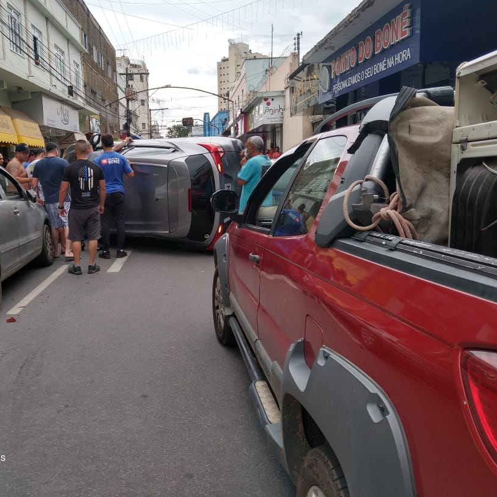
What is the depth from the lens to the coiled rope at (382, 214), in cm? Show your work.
Edge pixels: (346, 222), (410, 222)
Physical span across the view ≈ 24.0 cm
Apparent span = 410 − 346 = 64 px
Focal length ≈ 480 px
Depth = focal length × physical span ÷ apparent span = 480 × 24.0 ÷ 64 = 180.0 cm
